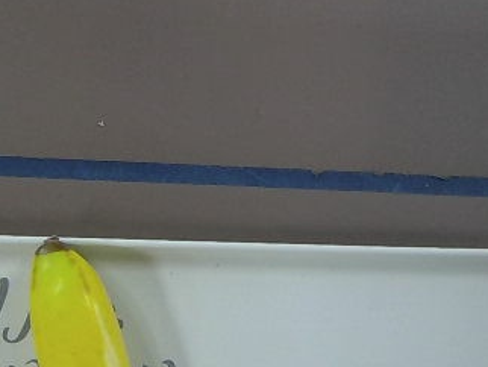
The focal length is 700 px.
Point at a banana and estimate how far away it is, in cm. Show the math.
Position in the image: (79, 343)
Edge pixels: (40, 366), (124, 345)
Size in the image = √((124 − 40)² + (366 − 345)²) = 87 px
Physical size ≈ 3.6 cm
Depth = focal length × physical size / size in the image = 700 × 3.6 / 87 = 29.0 cm
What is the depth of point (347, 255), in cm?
34.2
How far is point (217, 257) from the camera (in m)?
0.338
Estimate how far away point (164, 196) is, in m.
0.345
